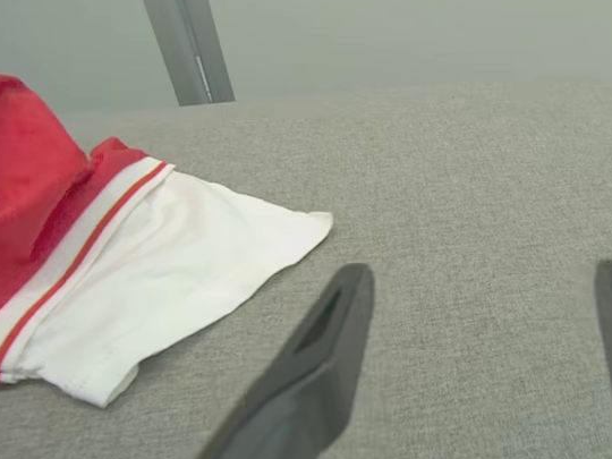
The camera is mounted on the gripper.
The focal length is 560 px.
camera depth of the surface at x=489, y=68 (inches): 29.1
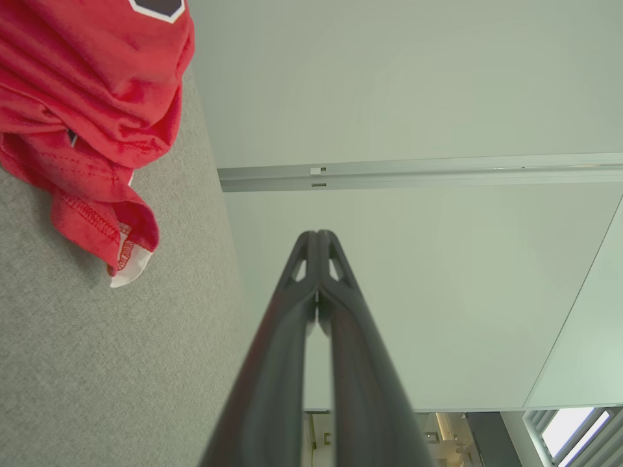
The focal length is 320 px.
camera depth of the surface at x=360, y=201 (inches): 28.7
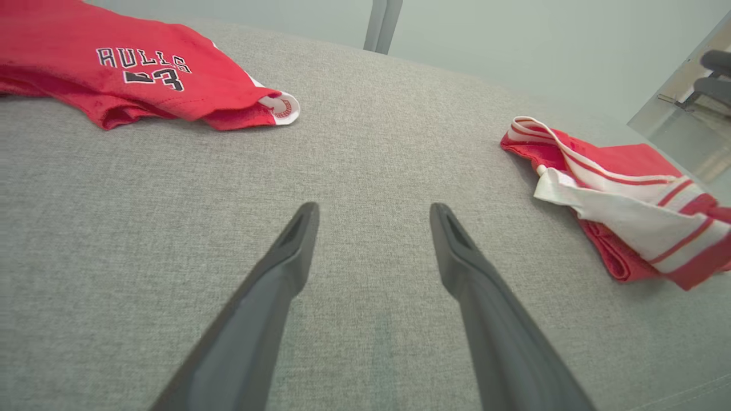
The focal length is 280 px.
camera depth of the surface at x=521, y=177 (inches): 9.8
